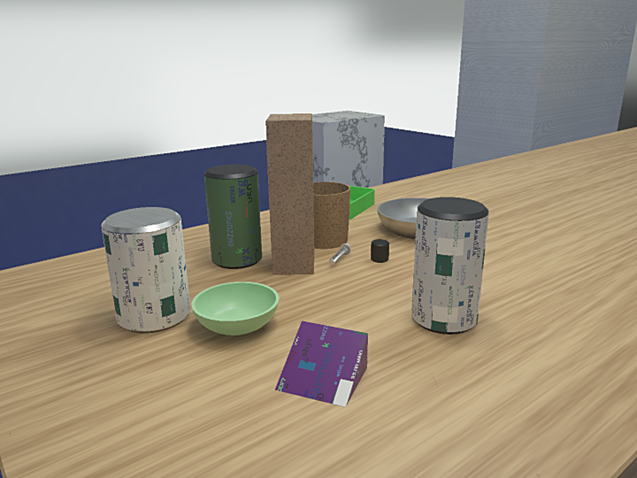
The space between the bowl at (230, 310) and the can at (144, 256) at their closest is 1.2 centimeters.
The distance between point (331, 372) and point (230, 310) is 16.3 centimeters.
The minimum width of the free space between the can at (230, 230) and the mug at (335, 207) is 6.6 centimeters.
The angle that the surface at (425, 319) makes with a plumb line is 0°.
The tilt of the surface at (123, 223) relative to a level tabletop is 1°.
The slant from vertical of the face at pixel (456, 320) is 0°.
